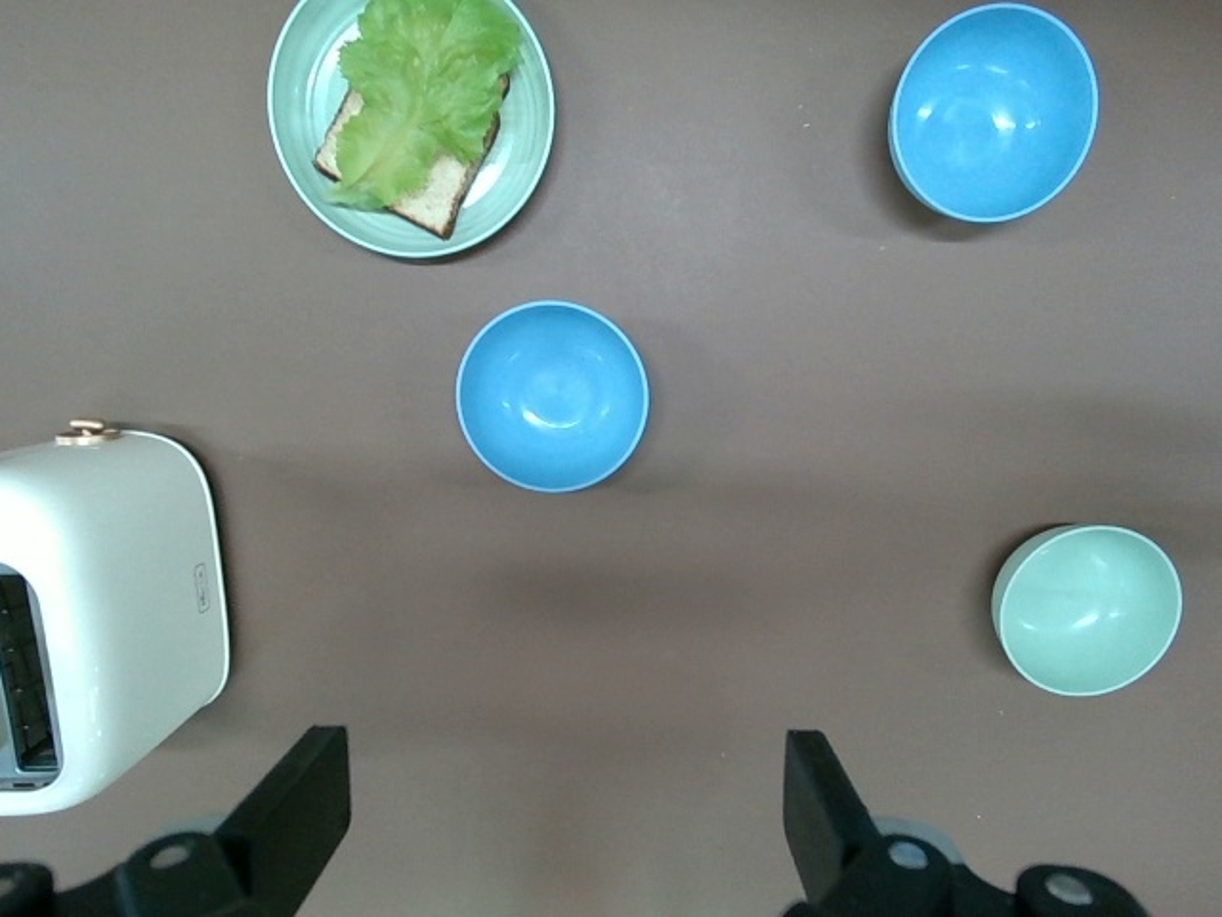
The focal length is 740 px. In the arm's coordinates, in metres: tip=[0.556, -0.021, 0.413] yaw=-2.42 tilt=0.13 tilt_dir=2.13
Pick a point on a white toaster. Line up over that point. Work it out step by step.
White toaster: pixel (111, 591)
Where the gripper would land: (614, 437)
Offset right in the image ≈ -0.317 m
Offset up in the image ≈ -0.076 m
Image right, in the arm's axes = (cos(yaw), sin(yaw)) = (cos(-2.42), sin(-2.42)) = (-0.751, -0.661)
Image up, in the arm's axes = (-sin(yaw), cos(yaw)) = (0.661, -0.751)
Move = offset right × image right + offset up × image up = -0.317 × (-0.751, -0.661) + (-0.076) × (0.661, -0.751) = (0.188, 0.267) m
Target = tip + move = (0.556, -0.021) + (0.188, 0.267) = (0.744, 0.246) m
Length of the move = √(0.188² + 0.267²) = 0.327 m
Already lined up (within 0.02 m)? 0.327 ≥ 0.02, so no
